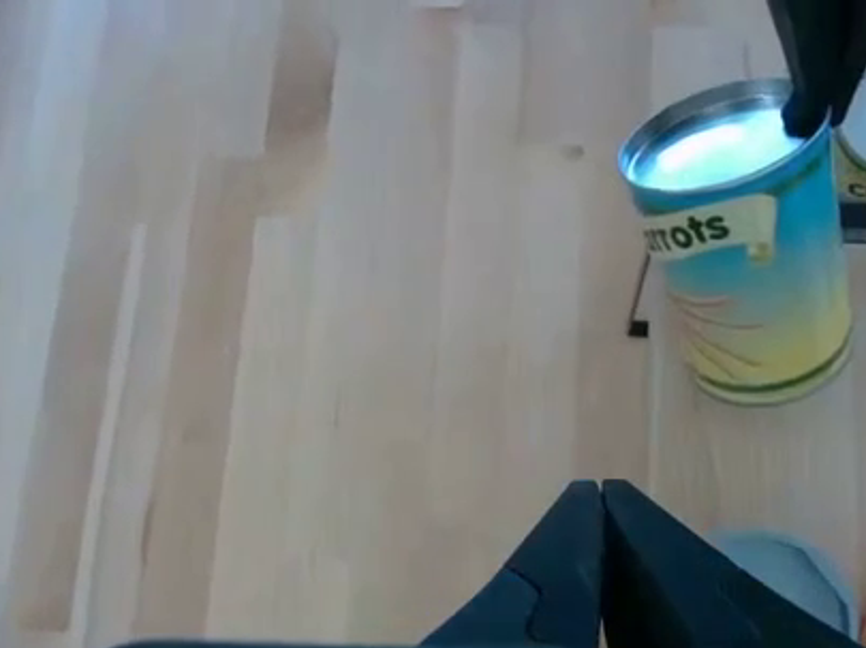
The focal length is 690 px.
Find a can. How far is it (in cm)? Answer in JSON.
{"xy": [730, 180], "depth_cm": 20.9}
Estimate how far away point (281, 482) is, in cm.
46.4
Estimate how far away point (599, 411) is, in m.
0.461
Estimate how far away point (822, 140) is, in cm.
21.2
